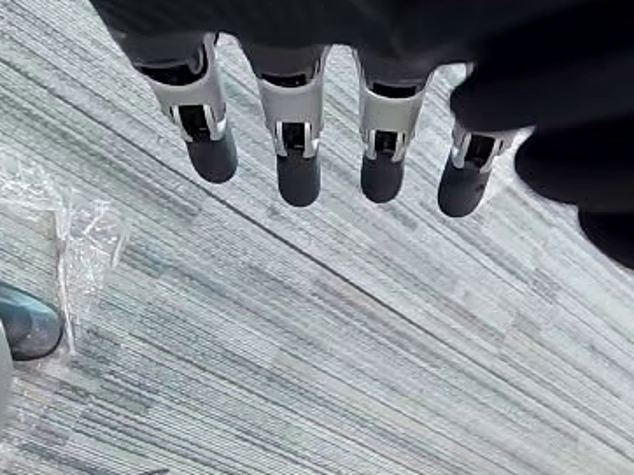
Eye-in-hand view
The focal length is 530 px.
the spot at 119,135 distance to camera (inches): 22
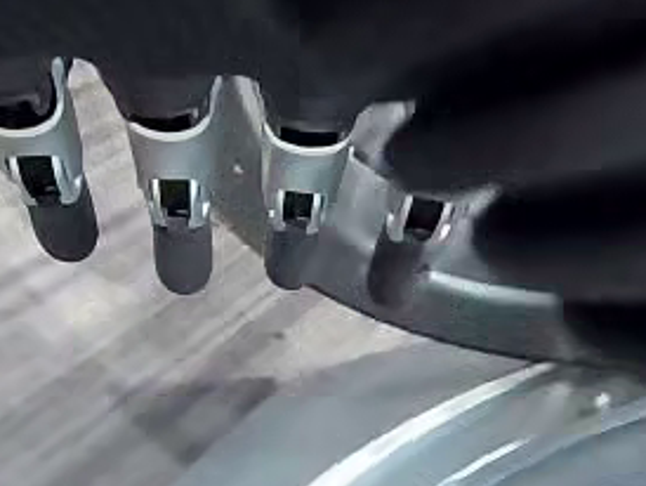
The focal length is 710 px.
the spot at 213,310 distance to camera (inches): 23
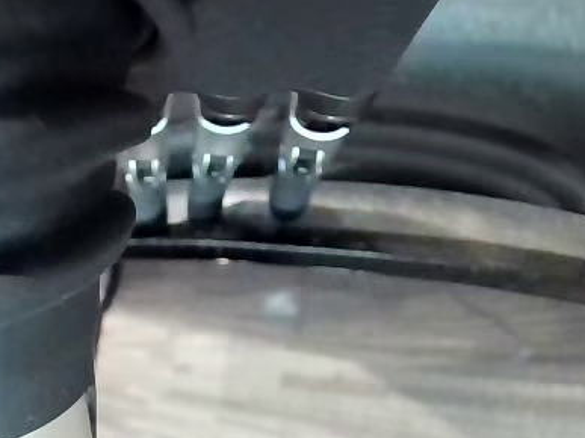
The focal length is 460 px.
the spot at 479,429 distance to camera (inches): 6
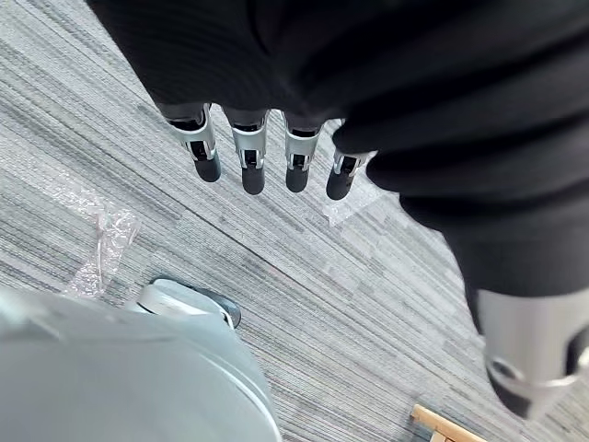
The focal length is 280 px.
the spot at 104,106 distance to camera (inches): 19
